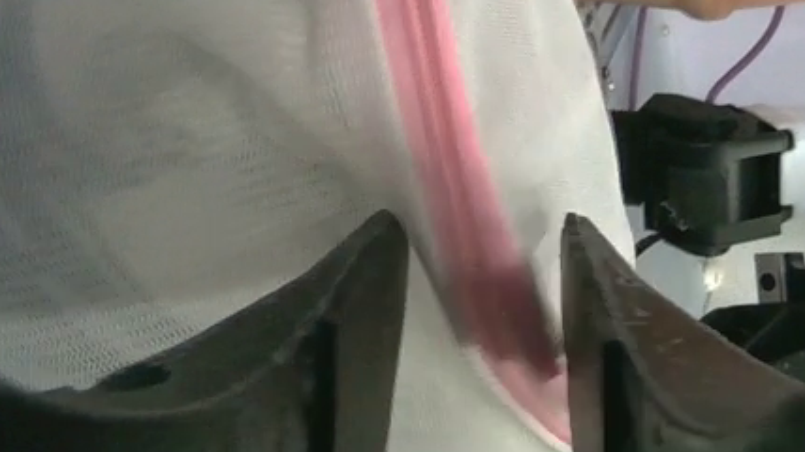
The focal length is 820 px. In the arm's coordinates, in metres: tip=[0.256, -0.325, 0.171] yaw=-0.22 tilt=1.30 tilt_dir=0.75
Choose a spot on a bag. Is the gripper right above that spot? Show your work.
Bag: at (87, 87)
Spot straight below the gripper: (481, 226)
Gap right in the picture ≈ -0.022 m
Gap up in the picture ≈ 0.026 m
Picture right, in the arm's axes = (cos(yaw), sin(yaw)) = (cos(-0.22), sin(-0.22)) = (0.976, -0.218)
Picture up, in the arm's axes = (-sin(yaw), cos(yaw)) = (0.218, 0.976)
Move = gap right × picture right + gap up × picture up = -0.022 × (0.976, -0.218) + 0.026 × (0.218, 0.976) = (-0.016, 0.030) m
New position = tip + move = (0.256, -0.325) + (-0.016, 0.030) = (0.240, -0.295) m
Length of the move = √((-0.016)² + 0.030²) = 0.034 m
Lined up (within 0.02 m)? 0.034 ≥ 0.02, so no
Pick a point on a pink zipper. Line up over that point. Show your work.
Pink zipper: at (491, 290)
Spot straight below the gripper: (481, 226)
Gap right in the picture ≈ -0.008 m
Gap up in the picture ≈ -0.010 m
Picture right, in the arm's axes = (cos(yaw), sin(yaw)) = (cos(-0.22), sin(-0.22)) = (0.976, -0.218)
Picture up, in the arm's axes = (-sin(yaw), cos(yaw)) = (0.218, 0.976)
Move = gap right × picture right + gap up × picture up = -0.008 × (0.976, -0.218) + (-0.010) × (0.218, 0.976) = (-0.010, -0.008) m
New position = tip + move = (0.256, -0.325) + (-0.010, -0.008) = (0.246, -0.333) m
Length of the move = √((-0.010)² + (-0.008)²) = 0.013 m
Lined up before the move (within 0.02 m)? 0.013 < 0.02, so yes
